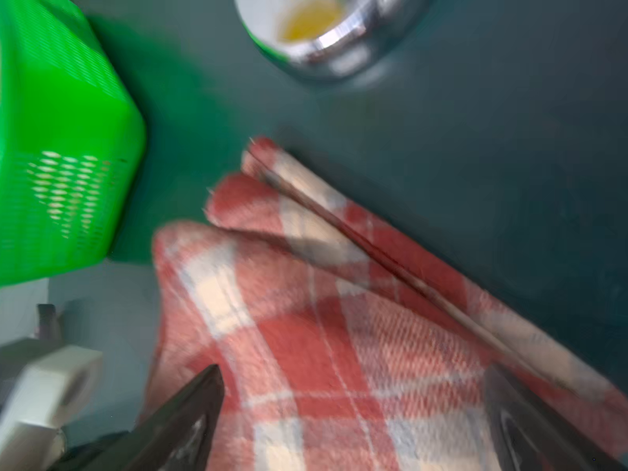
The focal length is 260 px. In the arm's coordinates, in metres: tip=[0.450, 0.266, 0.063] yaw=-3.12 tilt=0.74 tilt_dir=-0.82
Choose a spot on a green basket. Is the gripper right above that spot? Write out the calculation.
Green basket: pixel (46, 183)
Going straight down, the gripper lands at: (365, 366)
Gap right in the image ≈ -0.289 m
Gap up in the image ≈ 0.098 m
Image right, in the arm's axes = (cos(yaw), sin(yaw)) = (cos(-3.12), sin(-3.12)) = (-1.000, -0.022)
Image up, in the arm's axes = (-sin(yaw), cos(yaw)) = (0.022, -1.000)
Move = gap right × image right + gap up × image up = -0.289 × (-1.000, -0.022) + 0.098 × (0.022, -1.000) = (0.291, -0.092) m
Target = tip + move = (0.450, 0.266) + (0.291, -0.092) = (0.741, 0.174) m
Distance to move = √(0.291² + (-0.092)²) = 0.305 m
Lined up (within 0.02 m)? 0.305 ≥ 0.02, so no
